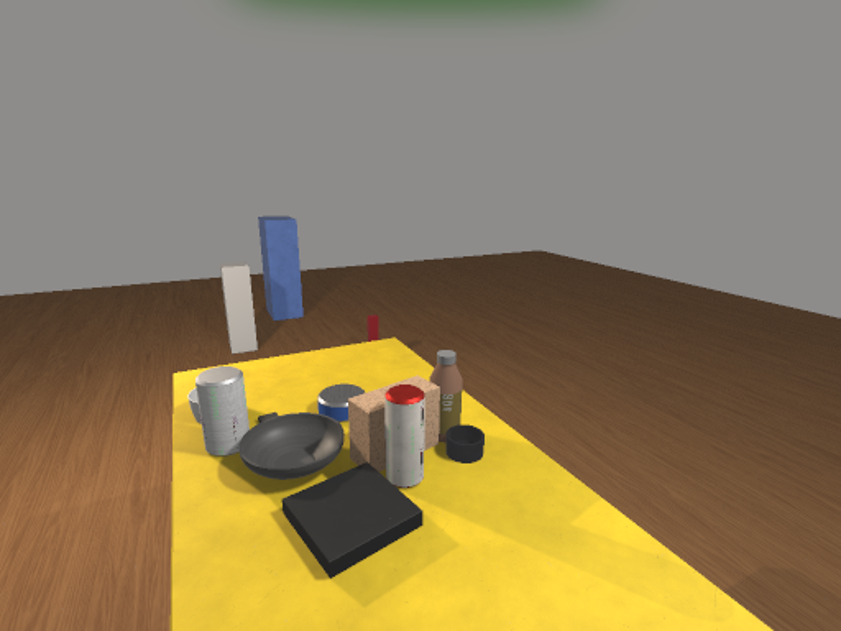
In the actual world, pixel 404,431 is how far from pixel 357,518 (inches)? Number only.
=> 4.7
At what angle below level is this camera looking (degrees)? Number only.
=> 17
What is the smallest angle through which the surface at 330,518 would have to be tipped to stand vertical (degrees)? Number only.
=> 90
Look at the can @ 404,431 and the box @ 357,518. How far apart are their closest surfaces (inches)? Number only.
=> 0.5
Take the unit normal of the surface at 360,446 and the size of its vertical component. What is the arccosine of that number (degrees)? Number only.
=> 90
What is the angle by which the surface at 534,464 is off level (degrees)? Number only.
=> 0
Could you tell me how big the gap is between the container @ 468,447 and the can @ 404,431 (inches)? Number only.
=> 2.1
